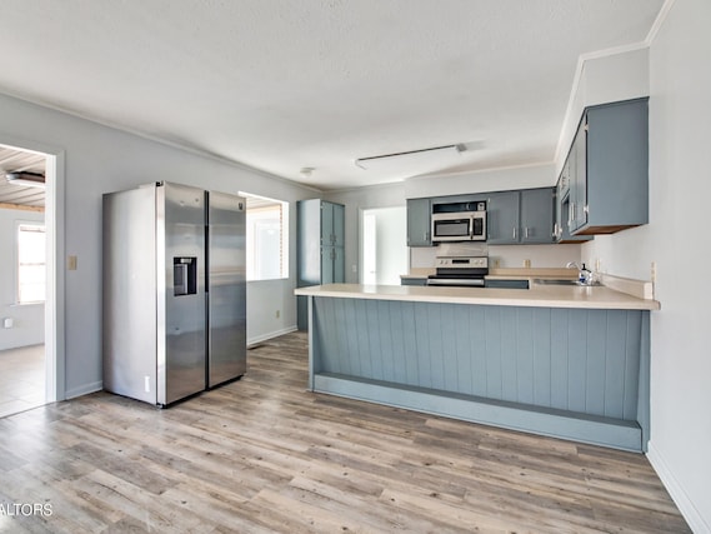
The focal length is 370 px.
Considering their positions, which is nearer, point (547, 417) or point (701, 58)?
point (701, 58)

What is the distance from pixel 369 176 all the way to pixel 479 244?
1956 millimetres

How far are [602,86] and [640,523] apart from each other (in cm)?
239

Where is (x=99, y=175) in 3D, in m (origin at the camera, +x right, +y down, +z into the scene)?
(-2.36, -0.84, 3.27)

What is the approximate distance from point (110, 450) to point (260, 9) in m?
2.74

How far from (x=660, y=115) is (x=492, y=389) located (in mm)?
1952

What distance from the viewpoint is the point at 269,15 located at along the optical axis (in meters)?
1.92

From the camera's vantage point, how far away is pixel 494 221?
528cm

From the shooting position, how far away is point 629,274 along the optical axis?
255 cm

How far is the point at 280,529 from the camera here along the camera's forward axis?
5.30ft

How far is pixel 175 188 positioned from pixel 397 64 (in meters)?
2.01

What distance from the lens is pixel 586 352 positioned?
2448 millimetres

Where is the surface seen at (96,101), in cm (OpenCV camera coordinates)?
(-209, -133, 287)

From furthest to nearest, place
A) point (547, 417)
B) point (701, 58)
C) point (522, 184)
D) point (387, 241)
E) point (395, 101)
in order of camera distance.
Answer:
point (387, 241), point (522, 184), point (395, 101), point (547, 417), point (701, 58)

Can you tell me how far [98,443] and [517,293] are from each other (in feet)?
9.89

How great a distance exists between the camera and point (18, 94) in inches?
106

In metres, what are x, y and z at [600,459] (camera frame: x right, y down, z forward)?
(1.43, 1.13, 2.21)

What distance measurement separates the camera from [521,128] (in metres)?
3.74

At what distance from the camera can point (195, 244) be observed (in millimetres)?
3254

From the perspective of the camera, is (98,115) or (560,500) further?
(98,115)

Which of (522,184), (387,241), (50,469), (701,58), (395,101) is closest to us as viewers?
(701,58)

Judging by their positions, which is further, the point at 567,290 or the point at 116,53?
the point at 567,290

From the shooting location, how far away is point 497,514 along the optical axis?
174 centimetres
